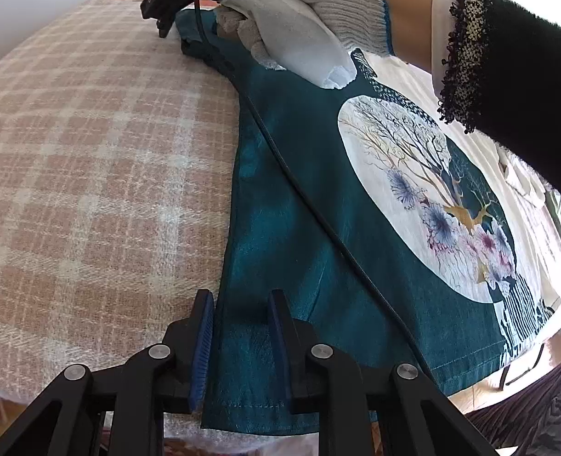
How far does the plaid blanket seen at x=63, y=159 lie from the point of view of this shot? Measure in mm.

129 millimeters

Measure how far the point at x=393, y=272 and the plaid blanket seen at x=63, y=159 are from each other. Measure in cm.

21.2 centimeters

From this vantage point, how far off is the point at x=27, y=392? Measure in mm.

65 millimeters

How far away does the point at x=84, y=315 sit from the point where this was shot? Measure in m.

0.095 meters

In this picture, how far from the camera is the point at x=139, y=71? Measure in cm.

19.6 centimeters

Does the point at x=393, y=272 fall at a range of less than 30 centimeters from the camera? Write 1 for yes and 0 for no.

1

